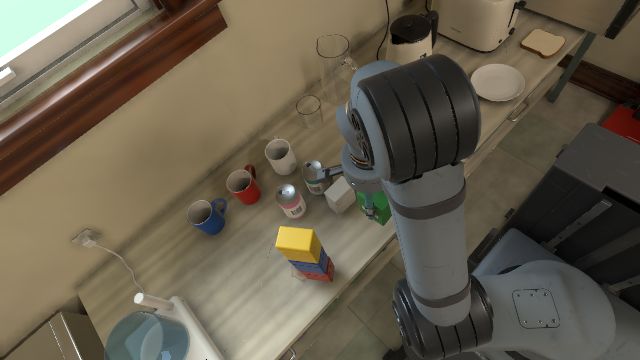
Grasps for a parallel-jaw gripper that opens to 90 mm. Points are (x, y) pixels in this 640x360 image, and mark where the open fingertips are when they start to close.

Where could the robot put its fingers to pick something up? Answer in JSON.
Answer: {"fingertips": [[275, 206], [302, 190]]}

